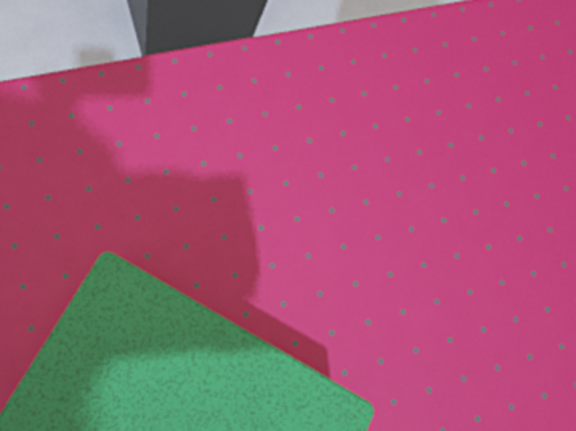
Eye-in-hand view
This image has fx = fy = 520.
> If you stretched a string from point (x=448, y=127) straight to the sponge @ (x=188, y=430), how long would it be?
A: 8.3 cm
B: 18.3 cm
B
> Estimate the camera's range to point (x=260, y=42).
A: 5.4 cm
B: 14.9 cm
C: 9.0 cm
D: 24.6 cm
D
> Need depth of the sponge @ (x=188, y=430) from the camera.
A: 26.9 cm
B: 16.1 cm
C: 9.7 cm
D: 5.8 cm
B
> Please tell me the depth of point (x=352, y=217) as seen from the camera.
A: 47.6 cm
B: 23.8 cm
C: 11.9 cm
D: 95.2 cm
B
